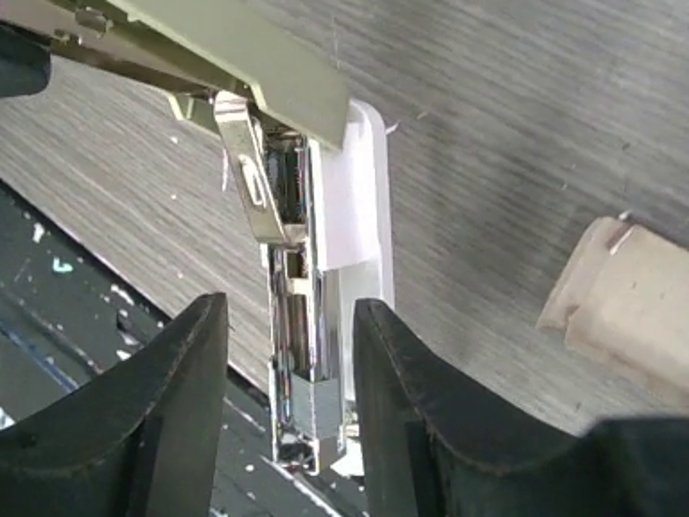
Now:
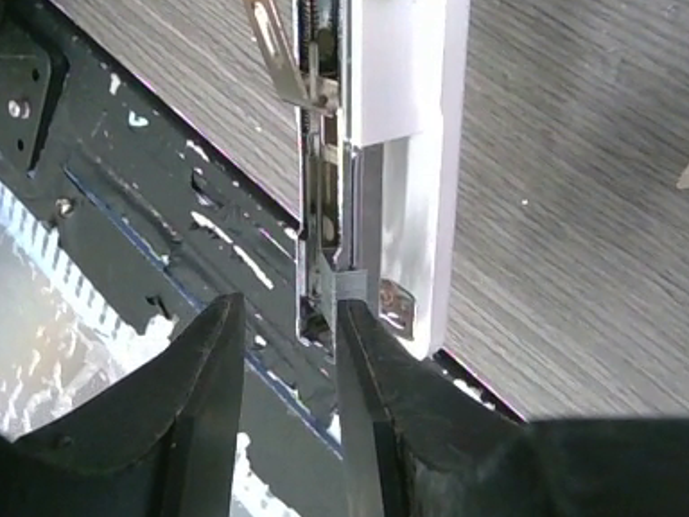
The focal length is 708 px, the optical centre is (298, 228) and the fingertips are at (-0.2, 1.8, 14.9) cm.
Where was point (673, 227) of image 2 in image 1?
[537, 355]
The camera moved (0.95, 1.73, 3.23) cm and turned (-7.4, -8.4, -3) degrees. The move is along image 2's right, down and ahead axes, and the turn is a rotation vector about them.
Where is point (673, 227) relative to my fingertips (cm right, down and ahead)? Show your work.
In image 1: (537, 355)
Lens distortion: small
With the camera's turn undone = (537, 355) rotated by (7.4, 8.4, 3) degrees = (649, 283)
Shift in y = 283 - 227 = 56 px
Pixels from centre = 283 - 228 = 55 px
Depth = (focal length * move down - pixels from centre * move ahead) / shift = (708 * 1.73 - 55 * 3.23) / 56 = (1224.84 - 177.65) / 56 = 1047.19 / 56 = 18.7 cm
Right of the camera ~ 10.1 cm
Down from the camera ~ 0.0 cm
From the fingertips = (right, down, depth) - fingertips = (10.1, 0.0, 18.7) - (-0.2, 1.8, 14.9) = (10.3, -1.8, 3.8) cm
Between the fingers? no
